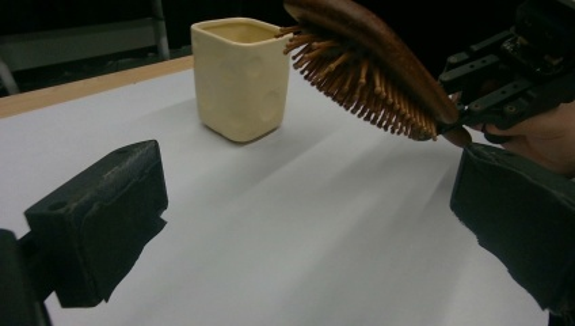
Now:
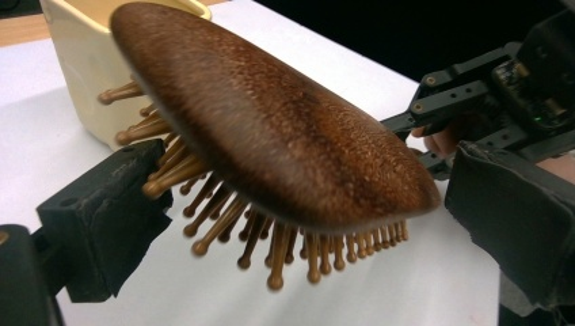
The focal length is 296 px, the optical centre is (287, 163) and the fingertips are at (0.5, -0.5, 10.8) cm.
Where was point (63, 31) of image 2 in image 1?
[203, 52]
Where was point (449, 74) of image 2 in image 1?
[466, 54]
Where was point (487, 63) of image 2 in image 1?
[496, 41]
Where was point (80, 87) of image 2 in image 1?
[208, 89]
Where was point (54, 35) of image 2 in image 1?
[196, 56]
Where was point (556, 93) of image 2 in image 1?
[548, 49]
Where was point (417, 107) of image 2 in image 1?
[444, 77]
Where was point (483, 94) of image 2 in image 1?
[495, 62]
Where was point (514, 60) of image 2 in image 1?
[516, 35]
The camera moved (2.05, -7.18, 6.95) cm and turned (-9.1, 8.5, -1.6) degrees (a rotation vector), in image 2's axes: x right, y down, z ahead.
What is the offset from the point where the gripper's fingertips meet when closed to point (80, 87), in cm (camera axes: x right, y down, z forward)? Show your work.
Same point in image 1: (208, 89)
Lens distortion: small
Without the rotation = (208, 89) rotated by (9.1, -8.5, 1.6) degrees = (155, 28)
Disparity in x = 155 - 80 = 75 px
Pixels from centre = 155 - 287 = -132 px
Depth = (focal length * move right - pixels from centre * move ahead) / disparity = (296 * 2.05 - (-132) * 6.95) / 75 = (606.8 - (-917.4)) / 75 = 1524.2 / 75 = 20.3 cm
Right of the camera: about -14.4 cm
Down from the camera: about -5.3 cm
Offset = (right, down, depth) - fingertips = (-14.4, -5.3, 20.3) - (0.5, -0.5, 10.8) = (-14.9, -4.8, 9.5) cm
Between the fingers? no
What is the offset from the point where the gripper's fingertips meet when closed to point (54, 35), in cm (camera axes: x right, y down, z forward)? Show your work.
Same point in image 1: (196, 56)
Lens distortion: small
Without the rotation = (196, 56) rotated by (9.1, -8.5, 1.6) degrees = (140, -13)
Disparity in x = 140 - 54 = 86 px
Pixels from centre = 140 - 287 = -147 px
Depth = (focal length * move right - pixels from centre * move ahead) / disparity = (296 * 2.05 - (-147) * 6.95) / 86 = (606.8 - (-1021.65)) / 86 = 1628.45 / 86 = 18.9 cm
Right of the camera: about -15.0 cm
Down from the camera: about -8.3 cm
Offset = (right, down, depth) - fingertips = (-15.0, -8.3, 18.9) - (0.5, -0.5, 10.8) = (-15.5, -7.8, 8.1) cm
Between the fingers? no
